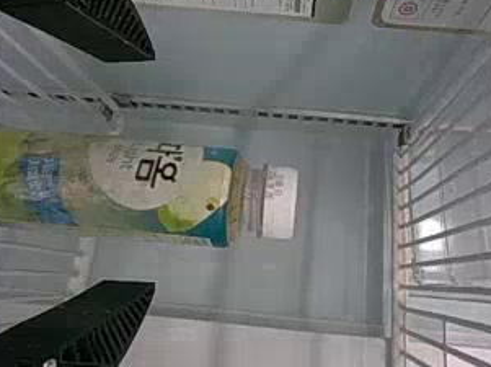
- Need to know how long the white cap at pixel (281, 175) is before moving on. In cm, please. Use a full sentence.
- In the real world, the longest dimension of the white cap at pixel (281, 175) is about 4 cm.
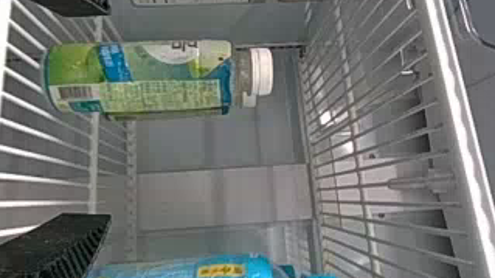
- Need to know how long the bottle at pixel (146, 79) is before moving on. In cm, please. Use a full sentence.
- In the real world, the longest dimension of the bottle at pixel (146, 79) is about 18 cm.
